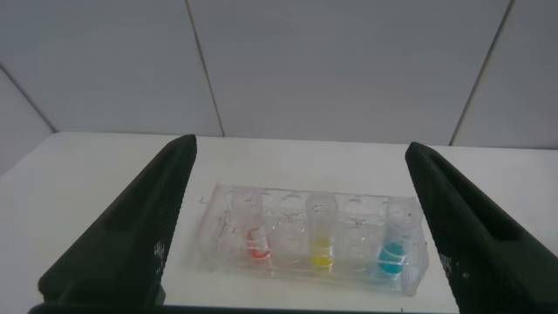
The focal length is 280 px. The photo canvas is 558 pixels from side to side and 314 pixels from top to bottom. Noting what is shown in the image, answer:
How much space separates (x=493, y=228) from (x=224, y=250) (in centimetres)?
33.7

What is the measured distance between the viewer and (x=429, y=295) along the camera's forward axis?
308mm

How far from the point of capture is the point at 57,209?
1.469ft

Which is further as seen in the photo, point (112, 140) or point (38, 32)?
point (112, 140)

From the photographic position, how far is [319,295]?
1.059ft

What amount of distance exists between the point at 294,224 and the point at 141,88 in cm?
35.8

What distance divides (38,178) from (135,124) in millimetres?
190

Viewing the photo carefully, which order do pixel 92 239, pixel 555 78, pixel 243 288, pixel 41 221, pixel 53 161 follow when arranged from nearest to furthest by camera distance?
1. pixel 92 239
2. pixel 243 288
3. pixel 555 78
4. pixel 41 221
5. pixel 53 161

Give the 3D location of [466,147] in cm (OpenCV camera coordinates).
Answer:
(31.3, -2.0, 46.4)

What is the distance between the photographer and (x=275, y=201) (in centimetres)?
41.3

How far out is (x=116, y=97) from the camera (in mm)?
518

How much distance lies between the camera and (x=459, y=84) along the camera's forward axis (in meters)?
0.398

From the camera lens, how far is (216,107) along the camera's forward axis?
19.66 inches

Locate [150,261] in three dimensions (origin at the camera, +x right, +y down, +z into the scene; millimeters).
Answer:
(-36, 29, 80)

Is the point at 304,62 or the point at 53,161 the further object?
the point at 53,161

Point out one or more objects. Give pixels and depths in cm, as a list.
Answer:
- rack [292, 246]: 35.3 cm

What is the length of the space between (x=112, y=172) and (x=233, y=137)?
223 mm

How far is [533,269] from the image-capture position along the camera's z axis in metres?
0.067
